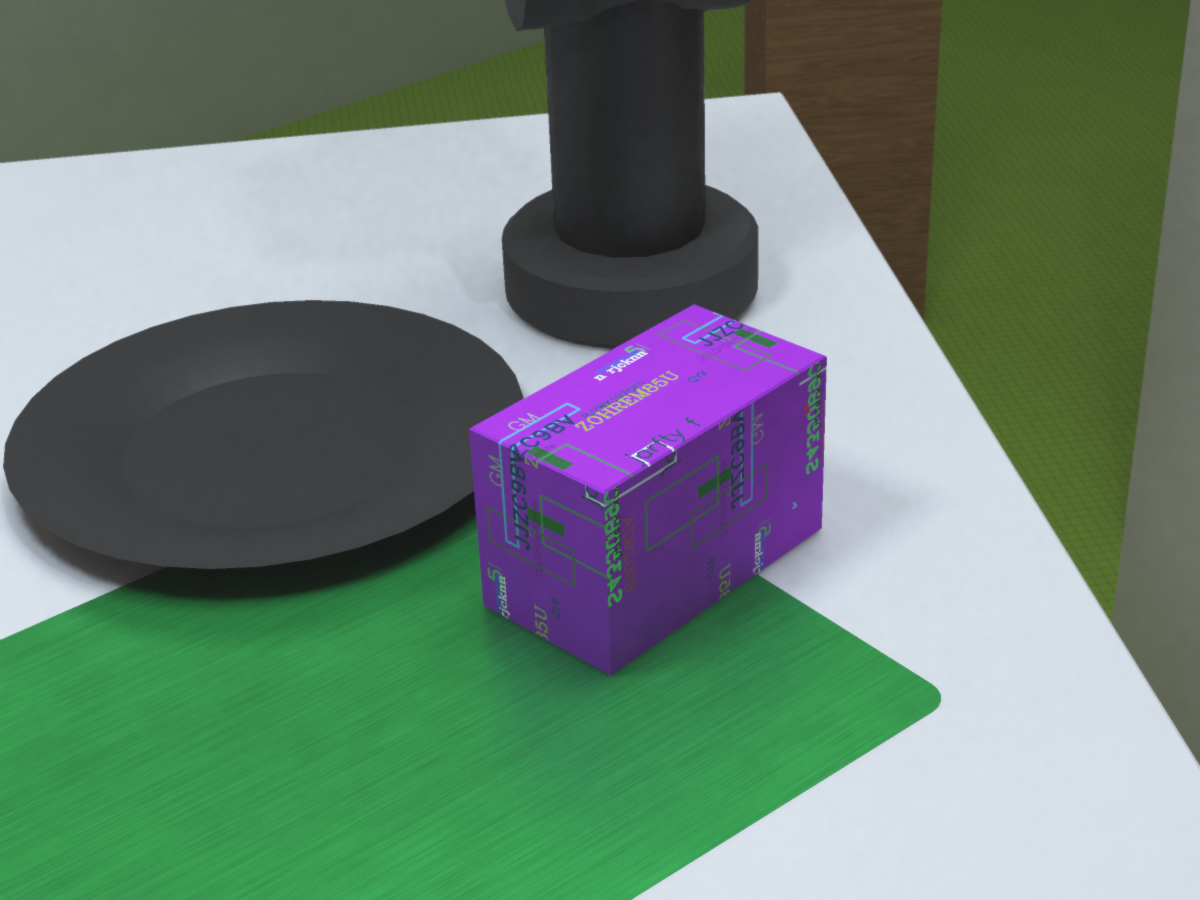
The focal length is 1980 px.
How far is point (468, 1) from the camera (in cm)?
359.8
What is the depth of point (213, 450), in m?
0.819
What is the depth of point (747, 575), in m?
0.733
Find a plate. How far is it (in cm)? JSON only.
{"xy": [257, 434], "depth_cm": 82.9}
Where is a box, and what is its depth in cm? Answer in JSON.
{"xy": [649, 484], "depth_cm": 66.6}
